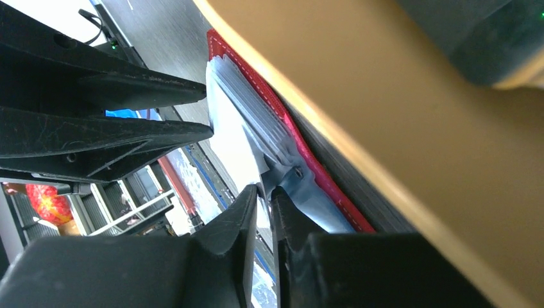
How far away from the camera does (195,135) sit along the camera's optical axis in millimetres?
176

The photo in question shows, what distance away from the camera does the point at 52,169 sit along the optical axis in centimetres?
14.4

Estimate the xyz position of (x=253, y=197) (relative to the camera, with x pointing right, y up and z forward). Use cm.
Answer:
(-0.7, -1.8, 12.8)

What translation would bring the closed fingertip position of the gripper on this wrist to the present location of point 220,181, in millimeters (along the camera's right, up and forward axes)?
(-55, -11, 184)

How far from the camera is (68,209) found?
3.424 m

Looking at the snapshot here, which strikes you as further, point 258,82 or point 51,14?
point 51,14

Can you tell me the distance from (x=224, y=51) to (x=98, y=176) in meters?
0.116

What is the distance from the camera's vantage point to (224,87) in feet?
0.421

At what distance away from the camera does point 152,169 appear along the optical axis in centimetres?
411.2

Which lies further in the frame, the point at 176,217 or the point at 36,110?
the point at 176,217

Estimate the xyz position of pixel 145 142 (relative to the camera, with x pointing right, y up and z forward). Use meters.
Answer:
(-0.074, 0.009, 0.167)

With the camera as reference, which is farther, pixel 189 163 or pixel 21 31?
pixel 189 163

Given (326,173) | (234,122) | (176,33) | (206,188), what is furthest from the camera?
(206,188)

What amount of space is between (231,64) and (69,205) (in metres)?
4.227

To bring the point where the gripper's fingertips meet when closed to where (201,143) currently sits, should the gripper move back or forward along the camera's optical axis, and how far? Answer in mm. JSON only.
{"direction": "forward", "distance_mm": 172}

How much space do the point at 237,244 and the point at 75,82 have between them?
5.46 inches

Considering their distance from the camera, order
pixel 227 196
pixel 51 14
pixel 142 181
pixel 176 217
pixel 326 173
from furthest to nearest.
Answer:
pixel 142 181, pixel 176 217, pixel 51 14, pixel 227 196, pixel 326 173

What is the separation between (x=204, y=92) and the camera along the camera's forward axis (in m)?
0.182

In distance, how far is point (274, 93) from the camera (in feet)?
0.408

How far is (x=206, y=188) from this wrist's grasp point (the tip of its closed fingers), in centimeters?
29.0

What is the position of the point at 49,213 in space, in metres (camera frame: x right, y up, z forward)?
(-2.638, -0.678, 3.296)

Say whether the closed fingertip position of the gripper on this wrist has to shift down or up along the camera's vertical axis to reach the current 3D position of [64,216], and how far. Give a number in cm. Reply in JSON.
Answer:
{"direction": "down", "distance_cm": 69.6}

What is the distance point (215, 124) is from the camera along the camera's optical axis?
0.557 ft

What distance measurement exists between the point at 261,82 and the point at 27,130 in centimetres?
10.4

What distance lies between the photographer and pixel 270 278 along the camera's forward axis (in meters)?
0.349

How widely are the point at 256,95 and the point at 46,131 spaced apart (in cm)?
9.7

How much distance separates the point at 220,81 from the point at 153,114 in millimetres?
367
